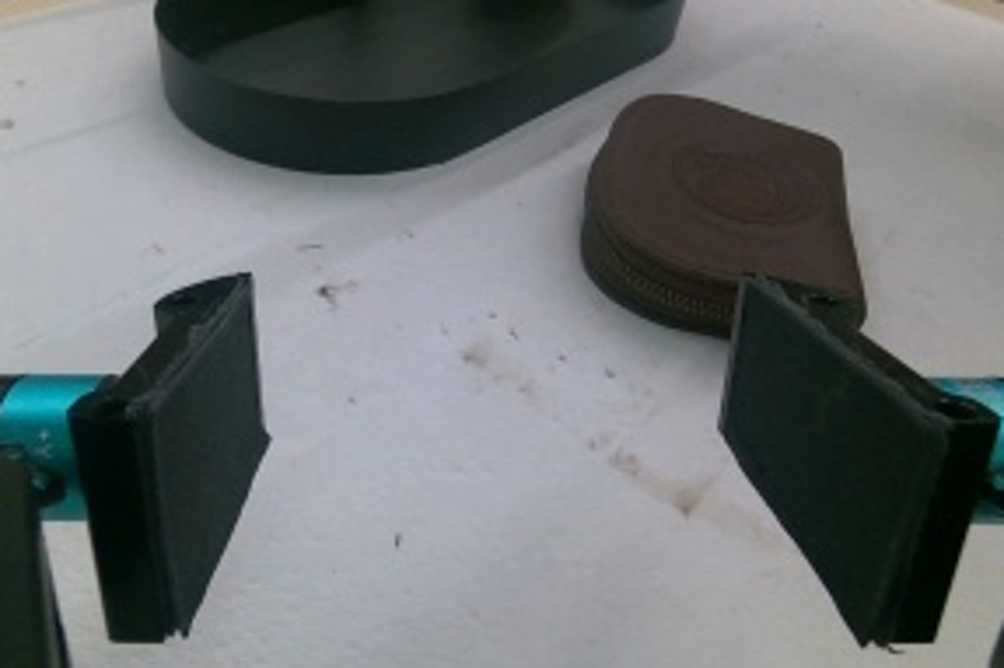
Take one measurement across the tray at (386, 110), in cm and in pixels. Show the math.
True size ≈ 24.5 cm
Edge pixels: (159, 36), (673, 36)
Apparent size = 673 - 159 = 514 px
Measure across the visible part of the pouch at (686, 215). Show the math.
True size ≈ 8.7 cm
Edge pixels: (585, 215), (848, 215)
Apparent size = 848 - 585 = 263 px
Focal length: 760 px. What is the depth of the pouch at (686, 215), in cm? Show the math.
Distance from the camera = focal length · true size / apparent size = 760 · 8.7 / 263 = 25.1 cm
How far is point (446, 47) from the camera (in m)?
0.371
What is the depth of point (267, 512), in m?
0.179
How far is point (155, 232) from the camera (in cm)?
25.1
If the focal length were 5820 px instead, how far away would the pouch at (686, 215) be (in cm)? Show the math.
Distance from the camera = focal length · true size / apparent size = 5820 · 8.7 / 263 = 192.5 cm
